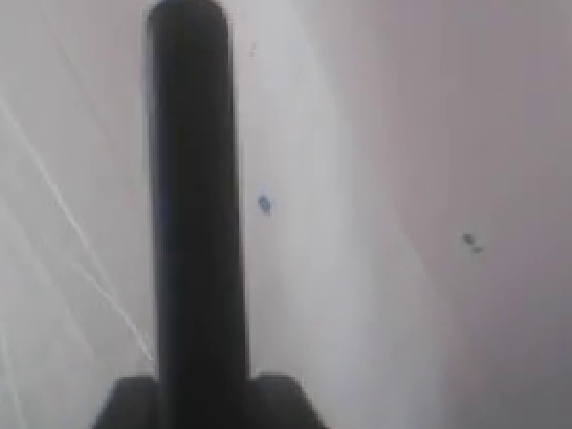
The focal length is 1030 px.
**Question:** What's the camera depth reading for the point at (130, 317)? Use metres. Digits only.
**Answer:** 0.676

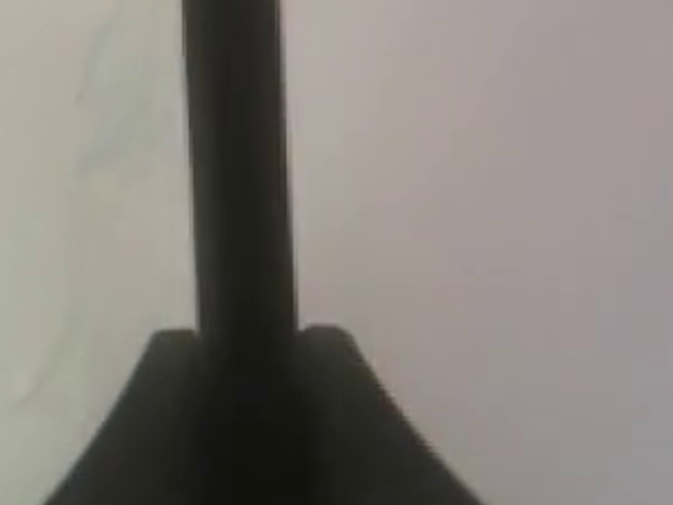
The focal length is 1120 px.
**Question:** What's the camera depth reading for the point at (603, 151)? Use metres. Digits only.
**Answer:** 0.195

